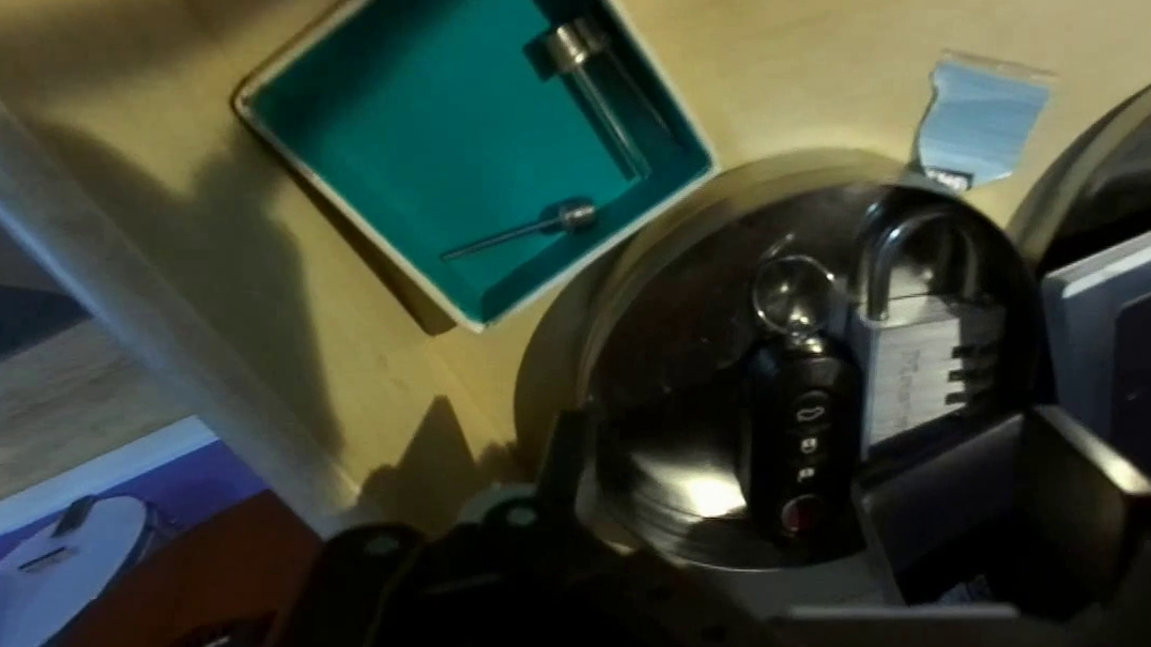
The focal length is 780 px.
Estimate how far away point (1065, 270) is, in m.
0.192
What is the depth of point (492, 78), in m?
0.170
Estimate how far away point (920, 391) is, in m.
0.212
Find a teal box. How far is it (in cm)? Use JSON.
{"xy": [418, 109], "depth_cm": 17.0}
